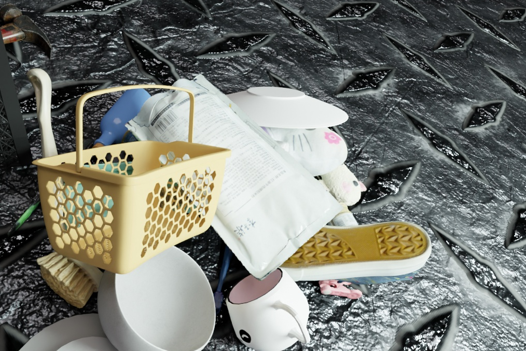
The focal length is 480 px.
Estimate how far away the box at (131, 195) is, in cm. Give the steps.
Edges: (48, 196), (216, 196)
Actual size parallel to the image plane: about 21.7 cm
Apparent size = 216 - 48 = 168 px
Distance from the camera = focal length * actual size / apparent size = 480 * 21.7 / 168 = 62.0 cm
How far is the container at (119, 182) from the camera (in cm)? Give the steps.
Edges: (32, 162), (226, 161)
Actual size parallel to the image plane: about 20.0 cm
Apparent size = sqrt((226 - 32)^2 + (162 - 161)^2) = 194 px
Distance from the camera = focal length * actual size / apparent size = 480 * 20.0 / 194 = 49.5 cm
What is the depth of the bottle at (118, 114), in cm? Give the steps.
Edges: (137, 88), (102, 146)
Actual size parallel to the image plane: about 9.9 cm
Apparent size = sqrt((137 - 102)^2 + (146 - 88)^2) = 68 px
Distance from the camera = focal length * actual size / apparent size = 480 * 9.9 / 68 = 69.9 cm
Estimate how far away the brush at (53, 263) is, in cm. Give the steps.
Edges: (28, 70), (88, 300)
Actual size parallel to the image plane: about 26.4 cm
Apparent size = sqrt((88 - 28)^2 + (300 - 70)^2) = 238 px
Distance from the camera = focal length * actual size / apparent size = 480 * 26.4 / 238 = 53.2 cm
